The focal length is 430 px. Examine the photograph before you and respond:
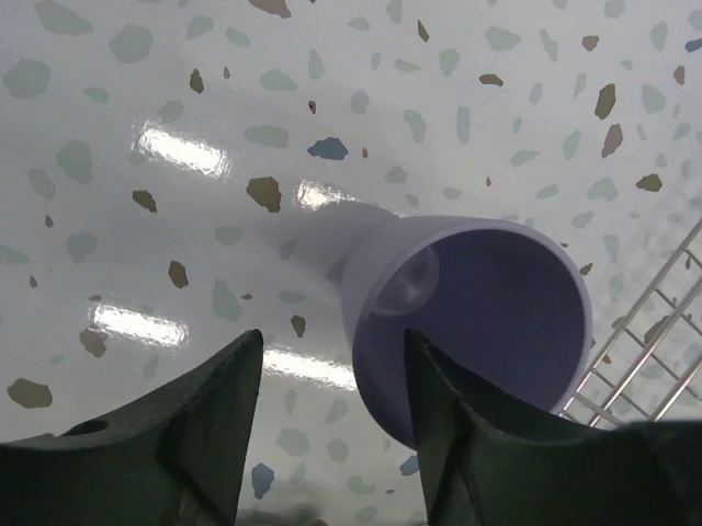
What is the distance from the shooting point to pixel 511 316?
0.17 meters

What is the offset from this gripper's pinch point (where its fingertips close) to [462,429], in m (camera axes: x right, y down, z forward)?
(0.027, 0.005, -0.072)

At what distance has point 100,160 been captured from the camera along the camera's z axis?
0.630 feet

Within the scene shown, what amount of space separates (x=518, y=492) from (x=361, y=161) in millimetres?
186

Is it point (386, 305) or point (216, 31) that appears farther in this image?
point (386, 305)

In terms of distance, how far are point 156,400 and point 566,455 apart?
7.7 centimetres

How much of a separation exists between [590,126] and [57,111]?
10.80 inches

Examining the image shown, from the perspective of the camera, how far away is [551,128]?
9.49 inches

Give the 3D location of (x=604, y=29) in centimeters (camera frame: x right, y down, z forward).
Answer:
(13.9, -13.4, 23.8)

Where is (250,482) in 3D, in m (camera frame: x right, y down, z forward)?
(-0.060, 0.120, 0.236)

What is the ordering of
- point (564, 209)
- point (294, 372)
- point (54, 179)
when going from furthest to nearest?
point (564, 209) → point (294, 372) → point (54, 179)

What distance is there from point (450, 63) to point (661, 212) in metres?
0.17

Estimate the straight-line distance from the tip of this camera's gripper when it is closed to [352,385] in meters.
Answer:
0.10

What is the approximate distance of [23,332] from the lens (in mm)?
197

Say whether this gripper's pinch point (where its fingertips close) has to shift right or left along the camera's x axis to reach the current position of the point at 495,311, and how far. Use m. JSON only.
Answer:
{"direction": "right", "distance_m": 0.067}

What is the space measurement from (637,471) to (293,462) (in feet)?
0.76

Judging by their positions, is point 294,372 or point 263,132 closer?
point 263,132

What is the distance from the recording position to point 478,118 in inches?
9.06

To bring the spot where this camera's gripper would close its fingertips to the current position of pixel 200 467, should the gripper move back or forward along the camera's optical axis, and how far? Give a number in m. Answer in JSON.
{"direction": "back", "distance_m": 0.062}

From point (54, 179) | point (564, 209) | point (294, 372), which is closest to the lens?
point (54, 179)

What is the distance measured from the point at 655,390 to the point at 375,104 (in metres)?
0.27

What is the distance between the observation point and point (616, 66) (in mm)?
244

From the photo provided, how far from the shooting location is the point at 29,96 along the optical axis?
182 mm

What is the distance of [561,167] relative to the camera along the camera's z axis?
0.810 ft

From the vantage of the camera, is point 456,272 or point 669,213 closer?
point 456,272

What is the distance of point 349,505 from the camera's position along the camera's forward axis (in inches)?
9.96

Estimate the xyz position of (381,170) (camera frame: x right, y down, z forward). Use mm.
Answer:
(12, -50, 223)
